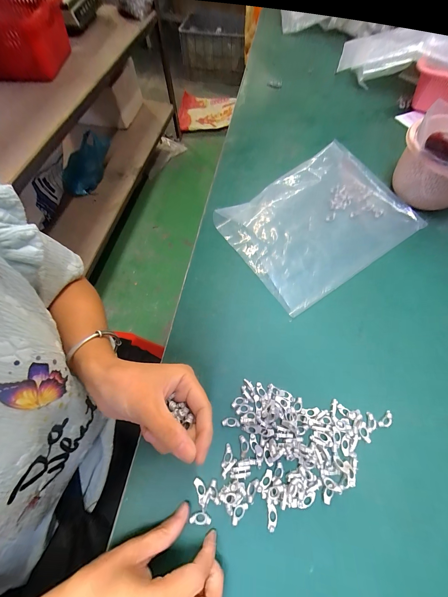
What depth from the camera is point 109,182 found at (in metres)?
1.160

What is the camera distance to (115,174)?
1.175m

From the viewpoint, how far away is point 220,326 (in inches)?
12.49

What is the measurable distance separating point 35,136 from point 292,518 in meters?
1.593

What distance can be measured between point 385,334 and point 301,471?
0.645 ft

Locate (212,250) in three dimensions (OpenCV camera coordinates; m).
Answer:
(-0.017, -0.073, 0.358)

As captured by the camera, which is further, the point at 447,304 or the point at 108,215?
the point at 108,215

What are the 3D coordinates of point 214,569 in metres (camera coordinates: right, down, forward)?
(-0.008, 0.231, 0.200)

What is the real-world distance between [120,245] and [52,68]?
720 millimetres

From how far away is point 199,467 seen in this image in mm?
244

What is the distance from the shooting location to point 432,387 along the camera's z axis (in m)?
0.283

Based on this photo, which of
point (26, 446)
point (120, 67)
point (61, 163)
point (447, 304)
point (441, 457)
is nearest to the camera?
point (26, 446)

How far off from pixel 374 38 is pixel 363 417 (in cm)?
85.5

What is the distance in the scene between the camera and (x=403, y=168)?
380 millimetres

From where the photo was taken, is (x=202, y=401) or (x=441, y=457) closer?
(x=202, y=401)

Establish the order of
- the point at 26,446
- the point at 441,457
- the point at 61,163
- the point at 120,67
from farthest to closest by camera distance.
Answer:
1. the point at 120,67
2. the point at 61,163
3. the point at 441,457
4. the point at 26,446

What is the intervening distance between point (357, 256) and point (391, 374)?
0.172 meters

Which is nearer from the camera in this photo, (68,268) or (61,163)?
(68,268)

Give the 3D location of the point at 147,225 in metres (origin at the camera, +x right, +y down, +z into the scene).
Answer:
(-0.436, -0.414, 1.327)

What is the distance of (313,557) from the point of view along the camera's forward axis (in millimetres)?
218

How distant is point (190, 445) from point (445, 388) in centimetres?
31.2

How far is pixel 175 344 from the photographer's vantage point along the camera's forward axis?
30.1 cm

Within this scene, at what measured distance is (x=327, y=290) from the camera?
332 millimetres
